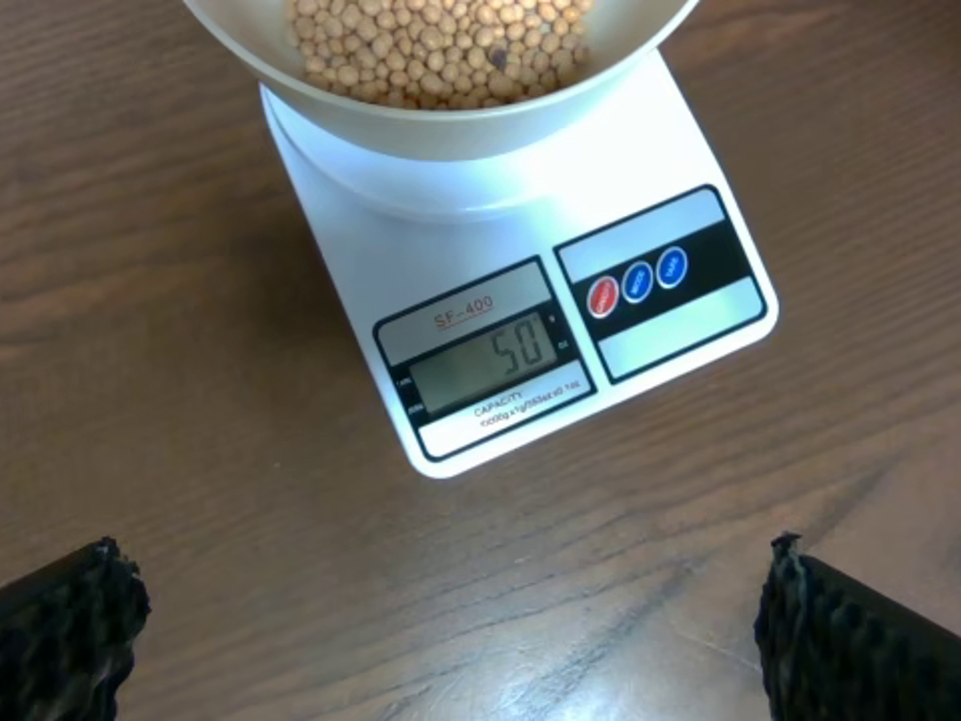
Operator: Compute the lateral displacement of the display near 511,351 from the center of the fingertips. Answer in m.
Robot: right: 0.021 m
Operator: If the end effector wanted to touch the bowl near 461,141, how should it shift along each of its own axes, in m?
Robot: right: 0.002 m, up: 0.047 m and forward: 0.119 m
Operator: Which direction and how far sideways to align the fingertips with the white scale near 551,273, in m?
Robot: right: 0.036 m
Operator: With 0.08 m more along my pointing direction, would I still be short of the display near 511,351?
Robot: yep
